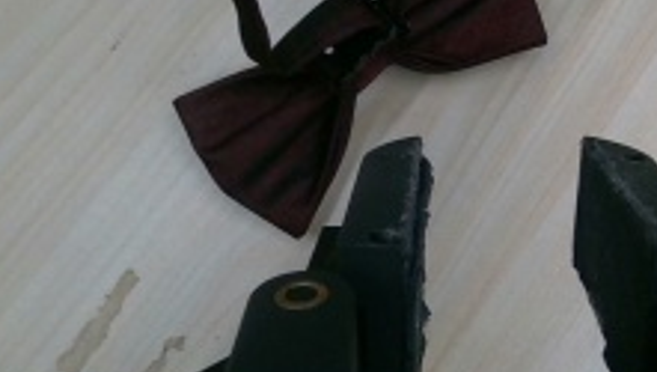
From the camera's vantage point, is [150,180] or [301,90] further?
[150,180]

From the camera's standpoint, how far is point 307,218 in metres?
0.21

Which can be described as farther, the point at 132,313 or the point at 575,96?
the point at 132,313

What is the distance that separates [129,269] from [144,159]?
0.121 ft

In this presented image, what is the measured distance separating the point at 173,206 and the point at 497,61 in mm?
119

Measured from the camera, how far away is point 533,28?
0.20 m

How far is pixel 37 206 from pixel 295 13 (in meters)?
0.11

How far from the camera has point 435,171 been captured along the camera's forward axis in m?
0.21

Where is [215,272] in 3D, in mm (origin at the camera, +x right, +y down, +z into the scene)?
(-36, 28, 223)

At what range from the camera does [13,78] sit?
24.5cm

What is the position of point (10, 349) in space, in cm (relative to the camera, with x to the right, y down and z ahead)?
(-10.1, 5.3, 23.5)

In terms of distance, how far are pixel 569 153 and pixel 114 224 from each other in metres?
0.15

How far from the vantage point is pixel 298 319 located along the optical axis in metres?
0.07

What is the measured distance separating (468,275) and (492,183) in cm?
3.1

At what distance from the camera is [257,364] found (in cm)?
6.4

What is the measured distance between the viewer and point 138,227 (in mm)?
230

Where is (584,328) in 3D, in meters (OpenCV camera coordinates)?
(0.081, 0.046, 0.198)

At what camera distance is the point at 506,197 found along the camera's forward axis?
8.13 inches

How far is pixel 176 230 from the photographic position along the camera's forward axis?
0.747 ft

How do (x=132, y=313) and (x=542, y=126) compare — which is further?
(x=132, y=313)

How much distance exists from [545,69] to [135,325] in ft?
0.52
